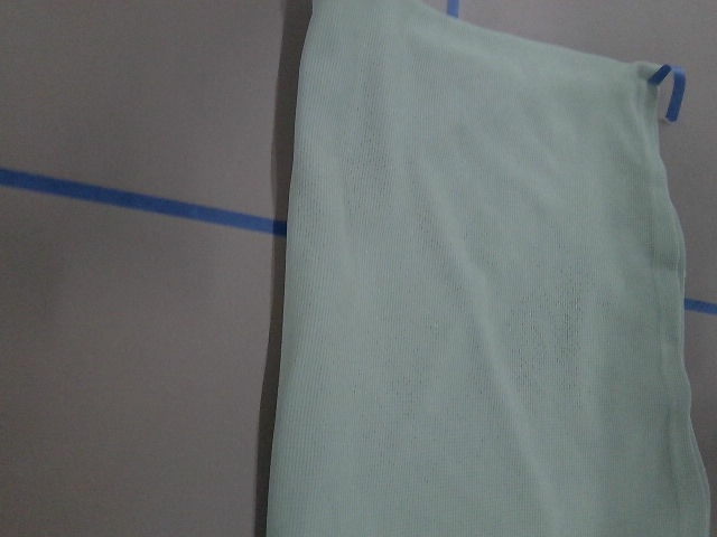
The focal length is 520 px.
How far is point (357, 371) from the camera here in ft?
1.069

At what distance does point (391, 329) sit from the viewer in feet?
1.109

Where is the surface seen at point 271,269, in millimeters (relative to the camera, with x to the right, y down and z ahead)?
(-54, -2, 322)

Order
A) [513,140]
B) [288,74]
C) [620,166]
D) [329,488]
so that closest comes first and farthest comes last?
[329,488] → [288,74] → [513,140] → [620,166]

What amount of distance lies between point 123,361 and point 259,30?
226mm

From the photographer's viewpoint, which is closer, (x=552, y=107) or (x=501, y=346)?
(x=501, y=346)

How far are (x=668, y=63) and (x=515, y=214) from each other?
24.1 cm

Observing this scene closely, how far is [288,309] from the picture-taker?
0.316m

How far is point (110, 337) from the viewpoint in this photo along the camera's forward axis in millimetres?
286

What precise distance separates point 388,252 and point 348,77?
124mm

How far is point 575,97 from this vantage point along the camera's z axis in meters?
0.427

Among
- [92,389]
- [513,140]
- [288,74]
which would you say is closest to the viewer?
[92,389]

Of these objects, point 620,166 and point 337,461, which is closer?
point 337,461

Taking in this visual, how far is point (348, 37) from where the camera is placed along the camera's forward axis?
36.4cm

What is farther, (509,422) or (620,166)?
(620,166)

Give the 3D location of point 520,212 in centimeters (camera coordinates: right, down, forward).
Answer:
(12.0, -4.4, 38.8)

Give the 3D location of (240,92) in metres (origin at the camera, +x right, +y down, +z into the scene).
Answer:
(-0.076, -0.115, 0.333)

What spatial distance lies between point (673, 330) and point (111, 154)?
1.406 feet

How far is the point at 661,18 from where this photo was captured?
1.583 ft

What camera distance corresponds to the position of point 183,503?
0.284 metres

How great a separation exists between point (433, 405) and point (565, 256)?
0.156 m

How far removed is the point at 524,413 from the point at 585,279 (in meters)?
0.114

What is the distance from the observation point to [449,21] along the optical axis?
39.7cm
